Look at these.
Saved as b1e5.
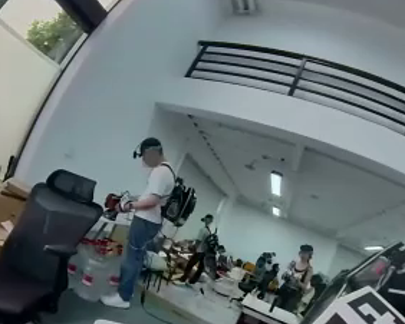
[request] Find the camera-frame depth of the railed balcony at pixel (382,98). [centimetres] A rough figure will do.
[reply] 226
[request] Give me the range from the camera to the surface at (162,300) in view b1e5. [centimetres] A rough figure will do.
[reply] 252
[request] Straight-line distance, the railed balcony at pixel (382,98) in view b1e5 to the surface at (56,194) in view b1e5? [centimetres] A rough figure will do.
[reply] 347
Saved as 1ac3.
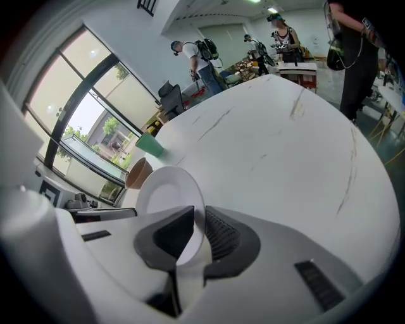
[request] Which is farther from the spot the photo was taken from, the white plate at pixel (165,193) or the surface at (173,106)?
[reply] surface at (173,106)
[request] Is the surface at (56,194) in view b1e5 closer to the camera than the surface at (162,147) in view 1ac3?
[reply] no
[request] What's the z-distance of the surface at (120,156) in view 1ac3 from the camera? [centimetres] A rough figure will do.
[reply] 243
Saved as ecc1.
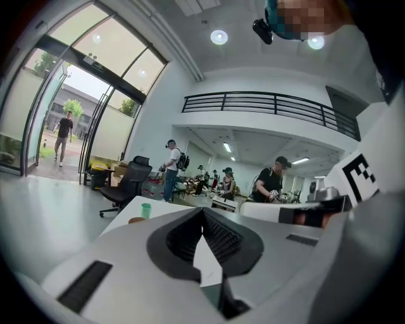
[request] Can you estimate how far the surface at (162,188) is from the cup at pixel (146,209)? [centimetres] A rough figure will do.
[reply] 207
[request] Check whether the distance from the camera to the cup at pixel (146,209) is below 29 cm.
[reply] no
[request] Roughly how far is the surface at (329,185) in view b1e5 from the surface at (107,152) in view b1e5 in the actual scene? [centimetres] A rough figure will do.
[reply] 353
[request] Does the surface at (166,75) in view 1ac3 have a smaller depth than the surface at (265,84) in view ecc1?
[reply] yes
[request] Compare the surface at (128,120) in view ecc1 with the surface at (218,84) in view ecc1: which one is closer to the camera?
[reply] surface at (128,120) in view ecc1
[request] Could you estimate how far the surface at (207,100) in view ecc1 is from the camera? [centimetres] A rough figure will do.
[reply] 293
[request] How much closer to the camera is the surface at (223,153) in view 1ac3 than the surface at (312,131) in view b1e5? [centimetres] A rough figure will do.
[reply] 202
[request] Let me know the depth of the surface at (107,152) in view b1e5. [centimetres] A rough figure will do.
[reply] 260
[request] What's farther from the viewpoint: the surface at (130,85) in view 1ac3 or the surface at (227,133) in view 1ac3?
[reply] surface at (130,85) in view 1ac3
